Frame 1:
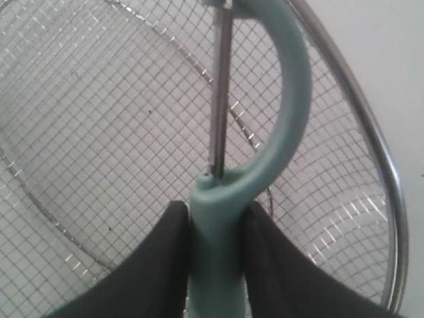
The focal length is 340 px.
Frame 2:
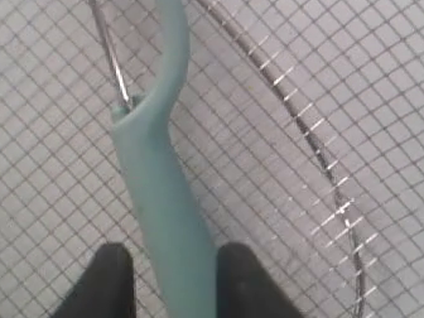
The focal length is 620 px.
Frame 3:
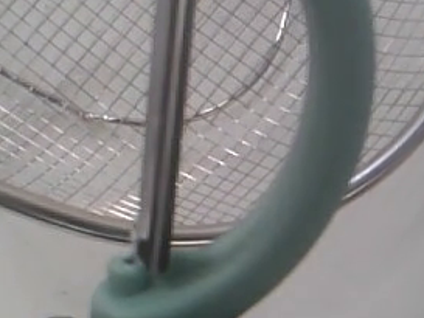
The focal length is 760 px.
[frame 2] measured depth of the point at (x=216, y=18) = 19.9cm
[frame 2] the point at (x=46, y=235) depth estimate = 20.7cm
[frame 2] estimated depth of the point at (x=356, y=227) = 20.8cm
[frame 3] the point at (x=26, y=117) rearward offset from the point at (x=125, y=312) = 16.6cm
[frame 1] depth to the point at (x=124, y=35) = 19.1cm
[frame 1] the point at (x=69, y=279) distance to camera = 21.0cm
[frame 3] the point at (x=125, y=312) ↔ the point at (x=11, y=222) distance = 17.2cm
